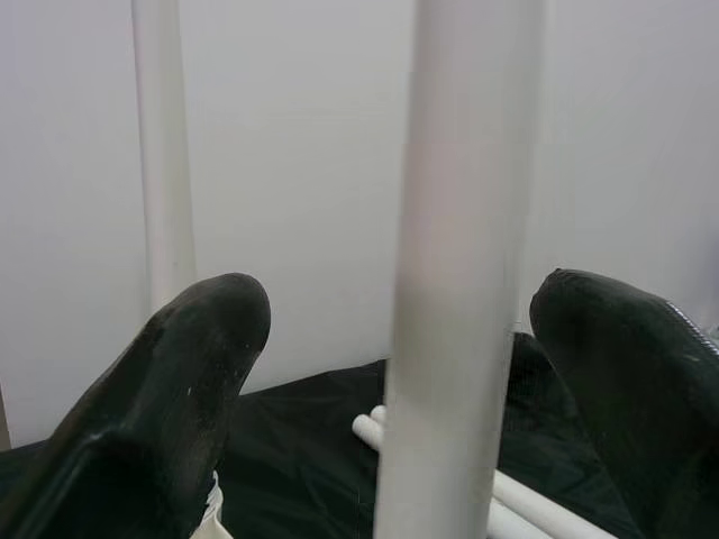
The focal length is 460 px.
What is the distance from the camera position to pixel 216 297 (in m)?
0.080

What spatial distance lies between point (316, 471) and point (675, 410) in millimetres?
466

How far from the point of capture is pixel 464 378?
99 mm

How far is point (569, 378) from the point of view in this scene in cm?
9.2

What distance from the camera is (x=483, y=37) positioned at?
0.295ft

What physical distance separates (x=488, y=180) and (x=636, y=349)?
44 mm

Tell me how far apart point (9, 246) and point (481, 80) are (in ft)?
1.837

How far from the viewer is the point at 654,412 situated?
0.212 ft

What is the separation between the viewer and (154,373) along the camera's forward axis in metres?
0.061

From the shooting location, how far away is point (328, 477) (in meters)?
0.463

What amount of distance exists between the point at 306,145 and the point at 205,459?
0.551 m

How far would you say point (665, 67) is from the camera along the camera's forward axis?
813 millimetres

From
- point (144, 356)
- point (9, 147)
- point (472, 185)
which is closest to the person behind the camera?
point (144, 356)

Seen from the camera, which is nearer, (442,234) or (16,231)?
(442,234)

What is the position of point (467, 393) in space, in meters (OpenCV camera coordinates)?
(0.023, 0.028, 0.100)

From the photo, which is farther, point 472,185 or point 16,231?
point 16,231

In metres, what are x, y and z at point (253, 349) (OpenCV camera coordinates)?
(-0.023, 0.017, 0.093)

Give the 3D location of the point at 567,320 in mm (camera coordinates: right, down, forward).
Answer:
(39, 10, 88)

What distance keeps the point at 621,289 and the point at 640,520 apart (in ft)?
0.121

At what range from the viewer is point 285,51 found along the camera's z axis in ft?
1.798

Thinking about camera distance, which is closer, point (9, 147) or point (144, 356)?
point (144, 356)

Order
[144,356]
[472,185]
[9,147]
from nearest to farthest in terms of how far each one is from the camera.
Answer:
[144,356] → [472,185] → [9,147]

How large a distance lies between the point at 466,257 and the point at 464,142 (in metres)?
0.024
